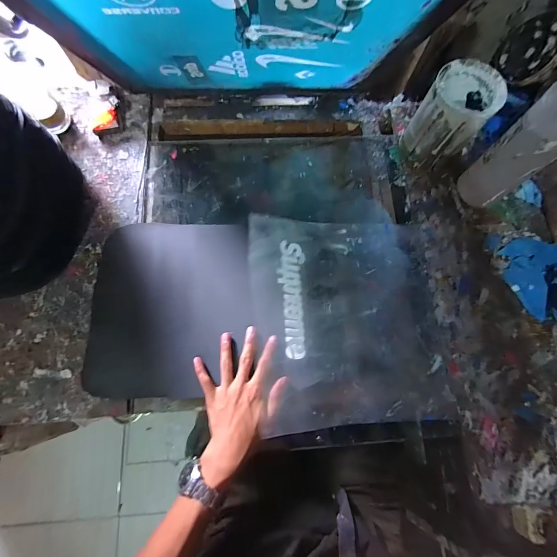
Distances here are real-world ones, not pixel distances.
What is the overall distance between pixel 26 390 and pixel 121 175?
1.287ft

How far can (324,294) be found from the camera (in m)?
0.488

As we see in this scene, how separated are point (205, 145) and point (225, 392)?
46.5 centimetres

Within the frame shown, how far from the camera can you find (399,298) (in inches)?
19.53

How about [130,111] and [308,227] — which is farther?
[130,111]

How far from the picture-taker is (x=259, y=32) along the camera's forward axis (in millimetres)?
329

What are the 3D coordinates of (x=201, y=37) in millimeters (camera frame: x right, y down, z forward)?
(-94, -295, 349)

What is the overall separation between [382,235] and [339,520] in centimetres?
45.2

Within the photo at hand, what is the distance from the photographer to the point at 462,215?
540 mm

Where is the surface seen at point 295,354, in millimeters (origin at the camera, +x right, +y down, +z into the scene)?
(28, 122, 457)

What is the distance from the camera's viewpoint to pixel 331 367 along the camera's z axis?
45.7 cm

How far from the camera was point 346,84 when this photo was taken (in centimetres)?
49.7

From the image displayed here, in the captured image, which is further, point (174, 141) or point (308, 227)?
point (174, 141)

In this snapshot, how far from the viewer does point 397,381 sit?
45.7 cm

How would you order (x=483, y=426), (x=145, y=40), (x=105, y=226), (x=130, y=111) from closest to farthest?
(x=145, y=40), (x=483, y=426), (x=105, y=226), (x=130, y=111)

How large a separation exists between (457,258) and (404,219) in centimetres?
11.6

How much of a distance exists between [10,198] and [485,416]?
29.31 inches

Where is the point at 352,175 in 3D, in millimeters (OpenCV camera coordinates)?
(147, -203, 564)

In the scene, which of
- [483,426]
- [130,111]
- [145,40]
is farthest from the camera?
[130,111]

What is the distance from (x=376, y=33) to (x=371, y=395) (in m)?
0.496

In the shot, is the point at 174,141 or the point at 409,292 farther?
the point at 174,141

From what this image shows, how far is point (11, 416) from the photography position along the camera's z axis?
42.6 centimetres

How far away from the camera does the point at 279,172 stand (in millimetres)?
554
